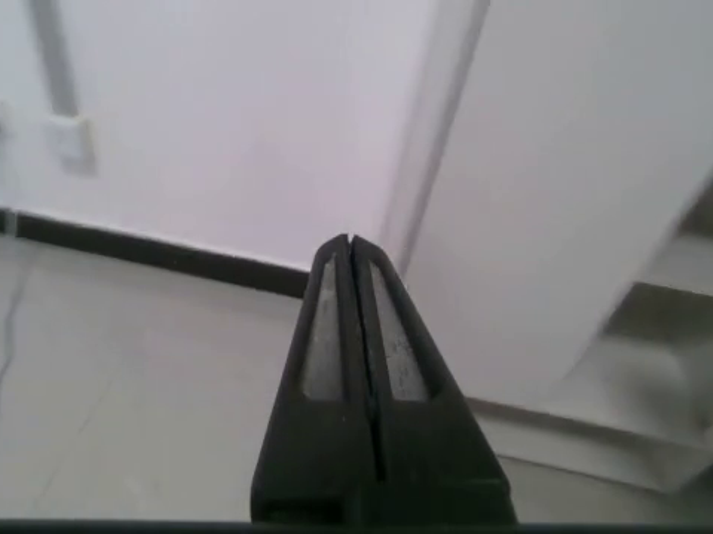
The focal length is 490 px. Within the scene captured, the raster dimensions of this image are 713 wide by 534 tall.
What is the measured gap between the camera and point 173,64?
499 mm

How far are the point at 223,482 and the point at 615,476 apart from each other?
0.456m

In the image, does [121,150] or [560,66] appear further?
[121,150]

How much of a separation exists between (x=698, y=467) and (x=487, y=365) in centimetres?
28.9

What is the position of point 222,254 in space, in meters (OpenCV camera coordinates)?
(-0.186, -0.017, 0.644)

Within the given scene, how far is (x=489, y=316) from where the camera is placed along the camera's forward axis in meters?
0.430

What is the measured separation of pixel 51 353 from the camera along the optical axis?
21.75 inches

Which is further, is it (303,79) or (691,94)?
(303,79)

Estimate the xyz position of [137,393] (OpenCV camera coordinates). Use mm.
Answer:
(-258, 149, 538)

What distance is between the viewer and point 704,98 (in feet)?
0.994

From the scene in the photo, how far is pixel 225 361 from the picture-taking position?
587 millimetres

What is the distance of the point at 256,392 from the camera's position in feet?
1.862

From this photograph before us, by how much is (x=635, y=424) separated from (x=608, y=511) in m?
0.119

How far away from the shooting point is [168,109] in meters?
0.529

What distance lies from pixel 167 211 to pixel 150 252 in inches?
2.87

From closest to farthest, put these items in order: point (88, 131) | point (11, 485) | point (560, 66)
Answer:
1. point (560, 66)
2. point (11, 485)
3. point (88, 131)

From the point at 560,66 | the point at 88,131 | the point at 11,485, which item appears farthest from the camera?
the point at 88,131

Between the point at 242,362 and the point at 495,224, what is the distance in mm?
363

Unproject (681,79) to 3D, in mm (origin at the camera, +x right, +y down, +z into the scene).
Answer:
(187, -109, 296)

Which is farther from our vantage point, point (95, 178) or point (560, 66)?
point (95, 178)

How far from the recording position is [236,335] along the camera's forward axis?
614mm

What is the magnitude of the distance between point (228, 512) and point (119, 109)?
0.460m

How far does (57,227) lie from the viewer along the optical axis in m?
0.635
